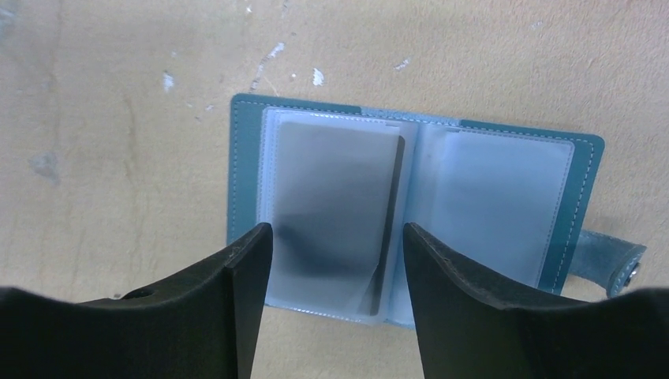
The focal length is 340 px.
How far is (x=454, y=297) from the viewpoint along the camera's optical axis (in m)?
0.081

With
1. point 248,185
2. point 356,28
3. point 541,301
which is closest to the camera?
point 541,301

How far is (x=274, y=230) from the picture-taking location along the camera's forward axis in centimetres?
16.5

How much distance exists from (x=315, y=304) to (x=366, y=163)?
76 mm

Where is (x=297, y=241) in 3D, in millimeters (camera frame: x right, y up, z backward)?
(-21, -22, -164)

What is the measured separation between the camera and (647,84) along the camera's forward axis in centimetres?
13.8

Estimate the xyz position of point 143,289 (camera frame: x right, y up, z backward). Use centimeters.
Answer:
(-4.5, -2.2, -7.8)

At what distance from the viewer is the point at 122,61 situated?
0.523 ft

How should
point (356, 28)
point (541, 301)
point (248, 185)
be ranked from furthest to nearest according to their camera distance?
point (248, 185)
point (356, 28)
point (541, 301)

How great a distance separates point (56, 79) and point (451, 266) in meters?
0.199

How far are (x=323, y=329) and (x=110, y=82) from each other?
16.3 cm

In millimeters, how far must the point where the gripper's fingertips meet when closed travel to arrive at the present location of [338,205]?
13

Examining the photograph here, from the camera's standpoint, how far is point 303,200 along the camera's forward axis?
0.523 ft

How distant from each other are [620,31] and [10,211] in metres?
0.306

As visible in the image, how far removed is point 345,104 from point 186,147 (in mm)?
80

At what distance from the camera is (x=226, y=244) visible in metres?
0.176

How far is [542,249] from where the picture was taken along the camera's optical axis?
0.507 feet

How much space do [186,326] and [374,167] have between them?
0.104 meters

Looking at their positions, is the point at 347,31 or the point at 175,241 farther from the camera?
the point at 175,241

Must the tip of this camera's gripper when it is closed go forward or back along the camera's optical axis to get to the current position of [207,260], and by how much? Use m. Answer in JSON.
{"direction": "back", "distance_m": 0.050}

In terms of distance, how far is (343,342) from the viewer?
183mm

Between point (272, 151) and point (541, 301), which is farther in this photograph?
point (272, 151)

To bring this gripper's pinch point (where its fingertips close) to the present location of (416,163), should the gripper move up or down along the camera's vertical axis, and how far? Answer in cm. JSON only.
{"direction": "up", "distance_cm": 2.9}

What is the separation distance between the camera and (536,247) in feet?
0.507

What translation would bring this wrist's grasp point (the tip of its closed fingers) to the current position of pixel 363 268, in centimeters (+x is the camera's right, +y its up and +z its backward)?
(1.2, -2.0, -1.4)

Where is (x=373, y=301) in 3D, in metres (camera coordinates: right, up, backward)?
(0.016, -0.052, -0.170)

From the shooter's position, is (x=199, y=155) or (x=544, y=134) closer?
(x=544, y=134)
